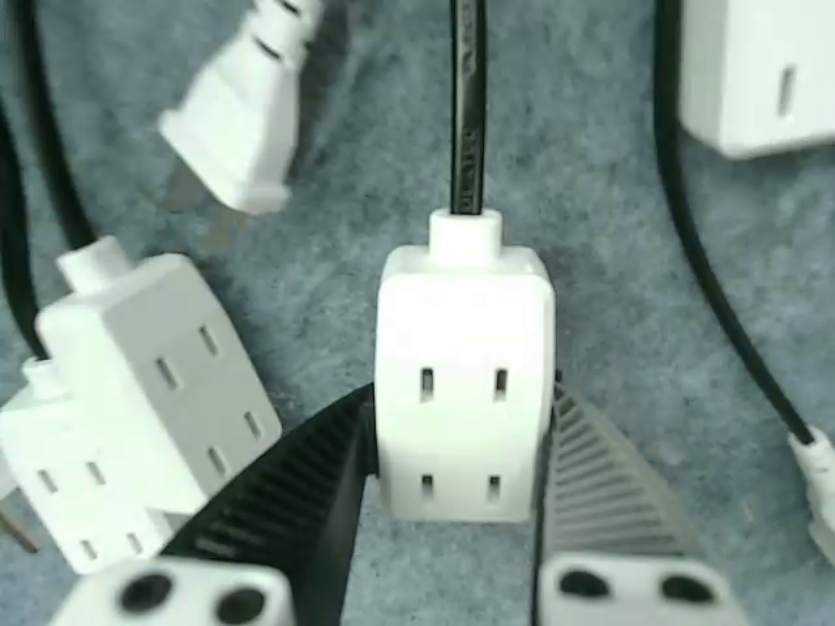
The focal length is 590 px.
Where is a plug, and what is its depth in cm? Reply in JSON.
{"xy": [465, 313], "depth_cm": 9.7}
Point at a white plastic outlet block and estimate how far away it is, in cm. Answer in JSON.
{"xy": [144, 342], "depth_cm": 11.3}
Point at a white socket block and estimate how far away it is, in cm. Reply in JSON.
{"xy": [94, 515], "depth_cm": 13.9}
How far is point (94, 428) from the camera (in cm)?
11.8
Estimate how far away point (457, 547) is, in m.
0.165
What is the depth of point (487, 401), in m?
0.102
